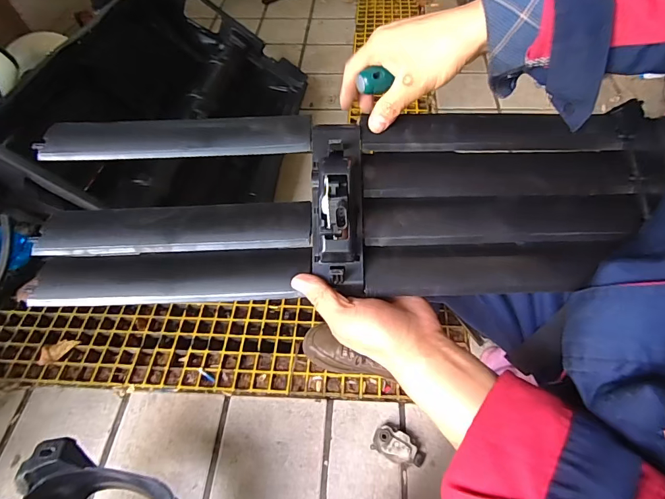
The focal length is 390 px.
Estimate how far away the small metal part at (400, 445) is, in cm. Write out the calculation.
Opposite edges: (374, 432), (423, 462)
Actual size ≈ 10.8 cm
Size in pixels = sqrt((423 - 374)^2 + (462 - 432)^2) = 57 px
Distance from the camera = focal length * actual size / size in pixels = 390 * 10.8 / 57 = 73.9 cm
